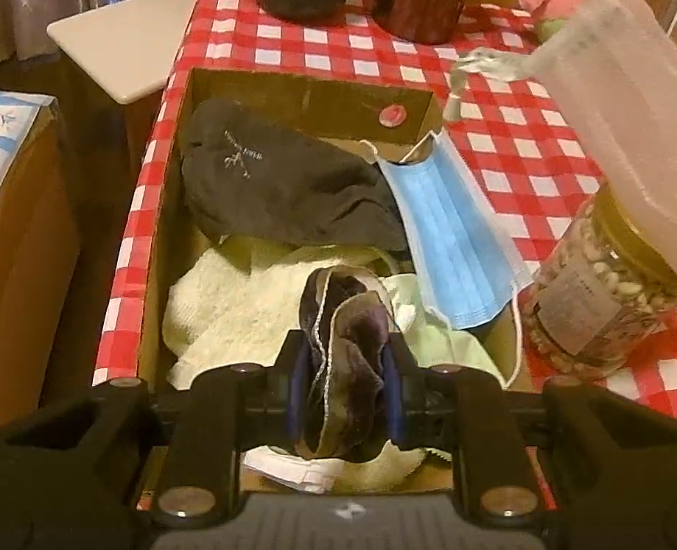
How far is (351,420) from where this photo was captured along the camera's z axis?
0.137 metres

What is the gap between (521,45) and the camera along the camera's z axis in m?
0.662

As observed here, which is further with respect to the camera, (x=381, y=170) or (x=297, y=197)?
(x=381, y=170)

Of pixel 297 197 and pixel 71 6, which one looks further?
pixel 71 6

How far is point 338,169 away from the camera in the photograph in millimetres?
377

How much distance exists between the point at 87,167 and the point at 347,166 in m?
1.217

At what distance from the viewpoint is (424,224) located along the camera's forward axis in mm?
398

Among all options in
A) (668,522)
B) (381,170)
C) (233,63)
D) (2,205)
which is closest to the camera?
(668,522)

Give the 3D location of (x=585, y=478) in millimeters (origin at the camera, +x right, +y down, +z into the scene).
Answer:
(34, 30, 69)

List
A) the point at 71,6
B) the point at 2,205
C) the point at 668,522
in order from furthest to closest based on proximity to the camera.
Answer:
the point at 71,6, the point at 2,205, the point at 668,522

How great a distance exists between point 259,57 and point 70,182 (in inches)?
28.43

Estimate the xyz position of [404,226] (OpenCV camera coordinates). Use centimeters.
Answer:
(4.4, -3.2, 36.6)

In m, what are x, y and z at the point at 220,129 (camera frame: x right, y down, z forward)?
(-0.077, -0.094, 0.344)

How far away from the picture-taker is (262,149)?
1.184ft

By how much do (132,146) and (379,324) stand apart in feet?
3.644

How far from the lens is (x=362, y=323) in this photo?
0.154m

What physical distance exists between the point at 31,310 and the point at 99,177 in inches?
21.46

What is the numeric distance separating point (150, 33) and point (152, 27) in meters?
0.028

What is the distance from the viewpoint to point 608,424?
0.083 meters

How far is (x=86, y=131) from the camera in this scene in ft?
4.727

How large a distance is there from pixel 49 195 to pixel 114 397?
3.346 feet

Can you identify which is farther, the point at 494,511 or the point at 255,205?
the point at 255,205

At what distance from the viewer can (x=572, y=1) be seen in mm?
588
